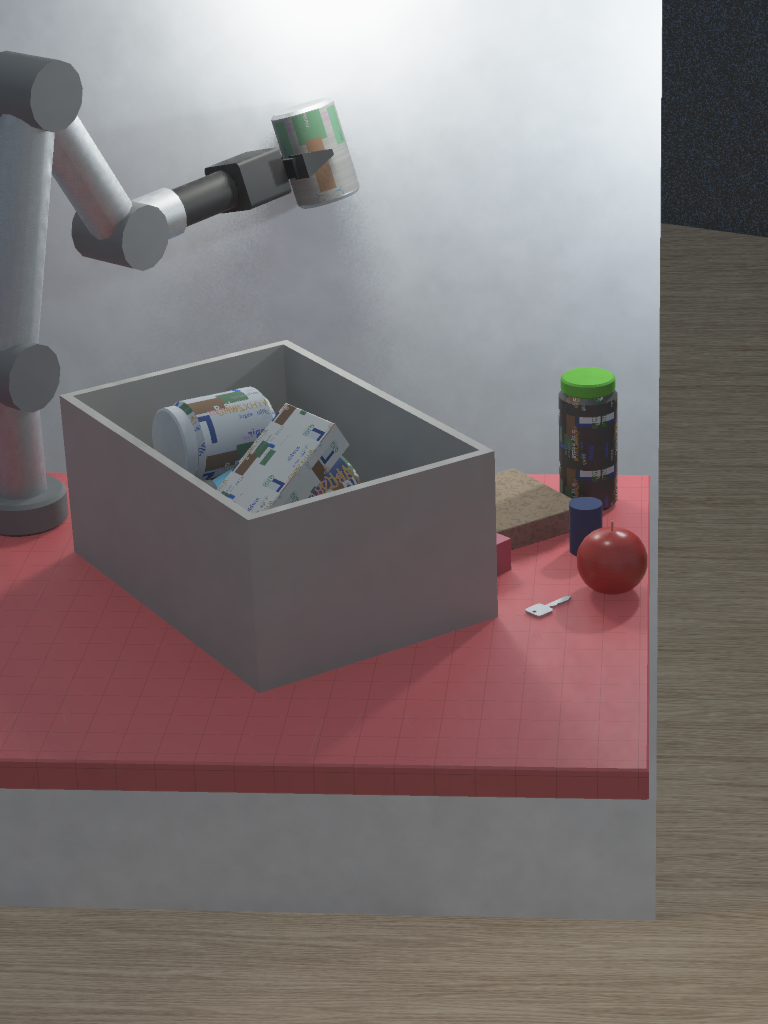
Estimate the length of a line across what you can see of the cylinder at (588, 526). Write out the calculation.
True size ≈ 3.2 cm
Endpoints: (569, 526), (601, 526)
Apparent size = 601 - 569 = 32 px
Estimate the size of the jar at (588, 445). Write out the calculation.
True size ≈ 13.2 cm
Endpoints: (588, 367), (588, 496)
Apparent size = 496 - 367 = 129 px
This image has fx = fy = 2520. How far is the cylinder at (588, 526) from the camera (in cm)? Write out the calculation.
Depth = focal length * true size / apparent size = 2520 * 3.2 / 32 = 252.0 cm
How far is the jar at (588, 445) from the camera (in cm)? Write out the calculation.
Depth = focal length * true size / apparent size = 2520 * 13.2 / 129 = 257.9 cm
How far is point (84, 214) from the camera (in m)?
2.637
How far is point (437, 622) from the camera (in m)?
2.348
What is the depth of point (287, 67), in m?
2.870
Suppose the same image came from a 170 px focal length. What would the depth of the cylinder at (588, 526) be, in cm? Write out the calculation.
Depth = focal length * true size / apparent size = 170 * 3.2 / 32 = 17.0 cm
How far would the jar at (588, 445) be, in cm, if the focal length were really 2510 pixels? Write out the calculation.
Depth = focal length * true size / apparent size = 2510 * 13.2 / 129 = 256.8 cm
